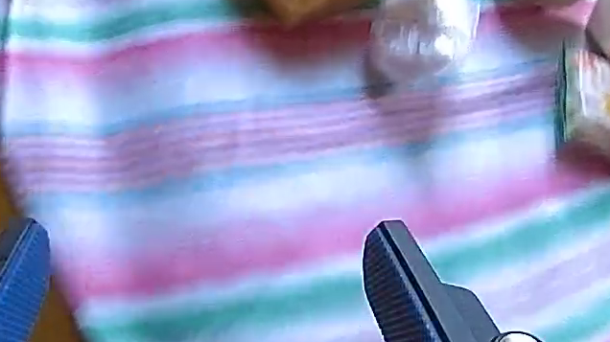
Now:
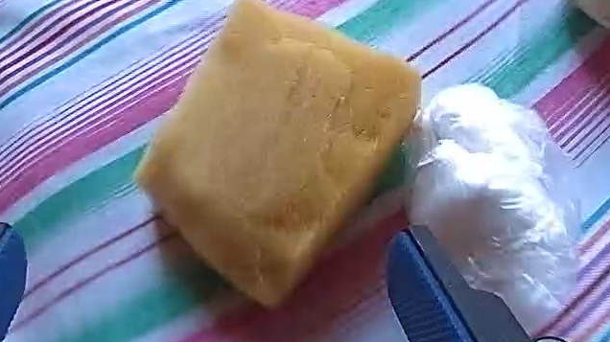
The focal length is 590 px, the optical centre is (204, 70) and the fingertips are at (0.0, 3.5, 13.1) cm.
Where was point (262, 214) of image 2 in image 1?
out of view
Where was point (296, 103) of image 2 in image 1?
out of view
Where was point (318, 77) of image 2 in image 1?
out of view
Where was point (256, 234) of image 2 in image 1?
out of view
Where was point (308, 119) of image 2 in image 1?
out of view
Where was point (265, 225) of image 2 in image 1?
out of view
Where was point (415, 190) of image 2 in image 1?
[383, 2]
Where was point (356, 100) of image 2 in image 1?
out of view
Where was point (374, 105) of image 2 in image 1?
out of view
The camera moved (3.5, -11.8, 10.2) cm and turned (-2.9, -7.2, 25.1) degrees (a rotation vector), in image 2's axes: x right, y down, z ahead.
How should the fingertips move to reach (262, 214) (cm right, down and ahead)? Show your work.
Same point in image 1: out of view, so can't triangulate
Depth: about 14.3 cm
Right of the camera = (x - centre x) * depth / focal length = (262 - 204) * 14.3 / 590 = 1.4 cm
Down from the camera = (y - centre y) * depth / focal length = (214 - 70) * 14.3 / 590 = 3.5 cm
Offset = (right, down, depth) - fingertips = (1.4, 3.5, 14.3) - (0.0, 3.5, 13.1) = (1.4, 0.0, 1.2) cm
Between the fingers? maybe
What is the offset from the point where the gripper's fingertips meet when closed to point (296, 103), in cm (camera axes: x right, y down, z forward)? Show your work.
Same point in image 1: out of view, so can't triangulate
Depth: about 15.1 cm
Right of the camera = (x - centre x) * depth / focal length = (296 - 204) * 15.1 / 590 = 2.4 cm
Down from the camera = (y - centre y) * depth / focal length = (103 - 70) * 15.1 / 590 = 0.8 cm
Offset = (right, down, depth) - fingertips = (2.4, 0.8, 15.1) - (0.0, 3.5, 13.1) = (2.4, -2.7, 2.0) cm
Between the fingers? no
